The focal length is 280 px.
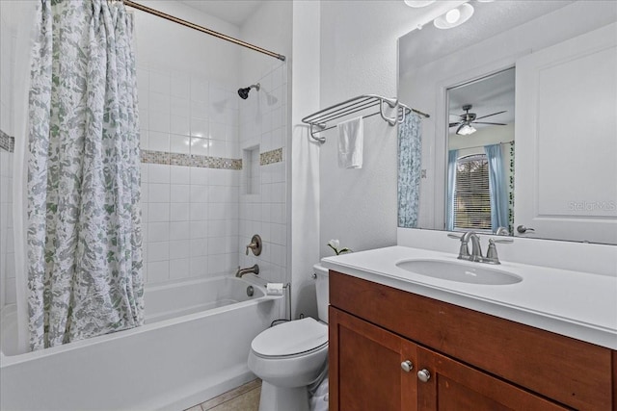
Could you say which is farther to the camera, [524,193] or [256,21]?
[256,21]

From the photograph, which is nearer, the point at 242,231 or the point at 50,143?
the point at 50,143

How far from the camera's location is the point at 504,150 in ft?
3.54

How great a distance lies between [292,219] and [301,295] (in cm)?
54

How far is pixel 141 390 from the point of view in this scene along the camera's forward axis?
138 centimetres

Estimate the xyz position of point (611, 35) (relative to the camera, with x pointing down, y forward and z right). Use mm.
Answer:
(-534, 866, 949)

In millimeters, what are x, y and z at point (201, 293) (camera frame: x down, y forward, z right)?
(755, 2383, -926)

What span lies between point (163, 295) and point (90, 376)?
0.95 m

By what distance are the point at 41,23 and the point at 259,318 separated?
188 cm

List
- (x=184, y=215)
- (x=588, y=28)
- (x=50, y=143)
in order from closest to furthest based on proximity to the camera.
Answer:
(x=588, y=28) < (x=50, y=143) < (x=184, y=215)

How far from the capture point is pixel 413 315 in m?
0.80

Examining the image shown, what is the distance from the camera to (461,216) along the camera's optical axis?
1226mm

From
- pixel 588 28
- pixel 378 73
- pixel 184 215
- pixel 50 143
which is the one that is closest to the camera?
pixel 588 28

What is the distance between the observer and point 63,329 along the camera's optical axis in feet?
4.15

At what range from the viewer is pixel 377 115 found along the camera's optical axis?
160 cm

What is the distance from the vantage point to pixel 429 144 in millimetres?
1365

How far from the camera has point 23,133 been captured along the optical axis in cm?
116

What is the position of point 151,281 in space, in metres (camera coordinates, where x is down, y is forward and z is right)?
(0.61, 2.22, -1.26)

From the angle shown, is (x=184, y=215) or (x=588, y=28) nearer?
(x=588, y=28)

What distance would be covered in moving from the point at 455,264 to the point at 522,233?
0.27 metres

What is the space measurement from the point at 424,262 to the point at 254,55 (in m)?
2.29

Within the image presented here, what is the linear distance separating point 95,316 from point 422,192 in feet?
5.63

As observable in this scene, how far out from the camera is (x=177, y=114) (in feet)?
7.77
